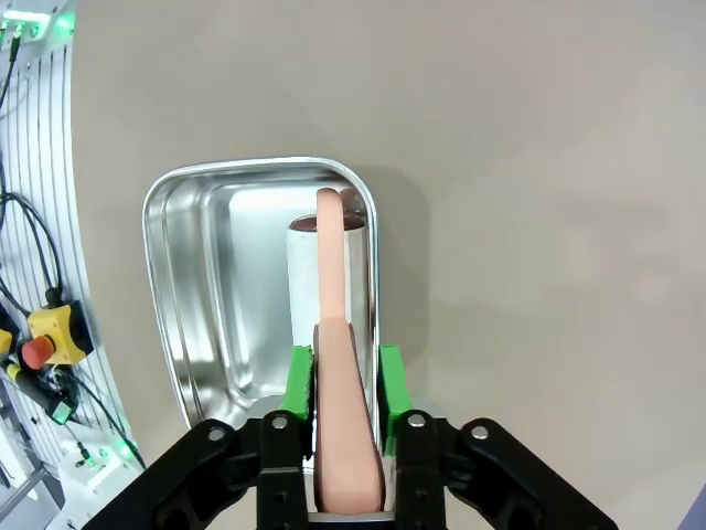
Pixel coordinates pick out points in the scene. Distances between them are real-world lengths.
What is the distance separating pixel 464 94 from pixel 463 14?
50 mm

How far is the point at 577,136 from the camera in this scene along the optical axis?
202 mm

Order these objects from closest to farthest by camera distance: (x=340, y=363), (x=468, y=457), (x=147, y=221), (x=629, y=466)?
(x=468, y=457), (x=340, y=363), (x=147, y=221), (x=629, y=466)

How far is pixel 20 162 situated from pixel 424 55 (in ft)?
1.923

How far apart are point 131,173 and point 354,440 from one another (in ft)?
0.815

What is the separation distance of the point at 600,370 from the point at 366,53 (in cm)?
25.9

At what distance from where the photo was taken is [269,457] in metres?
0.089

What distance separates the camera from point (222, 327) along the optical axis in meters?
0.266

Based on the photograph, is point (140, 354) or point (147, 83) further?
point (140, 354)

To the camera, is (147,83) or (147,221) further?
(147,83)

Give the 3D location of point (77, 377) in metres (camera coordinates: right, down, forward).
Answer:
(-0.443, 0.167, 0.518)

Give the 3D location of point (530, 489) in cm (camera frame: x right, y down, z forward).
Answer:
(4.1, 5.1, 7.8)

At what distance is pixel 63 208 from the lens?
0.437 m

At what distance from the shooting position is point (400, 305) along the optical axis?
24.8 cm

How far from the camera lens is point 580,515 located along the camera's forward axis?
0.067 metres

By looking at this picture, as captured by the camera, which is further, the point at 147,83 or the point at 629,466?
the point at 629,466

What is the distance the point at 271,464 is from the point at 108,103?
0.925ft

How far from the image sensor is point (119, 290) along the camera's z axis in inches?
11.05

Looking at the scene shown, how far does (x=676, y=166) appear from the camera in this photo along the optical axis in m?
0.193

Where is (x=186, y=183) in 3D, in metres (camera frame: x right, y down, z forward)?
(-0.093, -0.050, 0.206)

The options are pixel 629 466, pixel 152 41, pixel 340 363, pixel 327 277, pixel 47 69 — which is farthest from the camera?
pixel 47 69

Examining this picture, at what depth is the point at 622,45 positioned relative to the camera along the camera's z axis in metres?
0.179

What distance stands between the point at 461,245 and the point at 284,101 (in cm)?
13.8
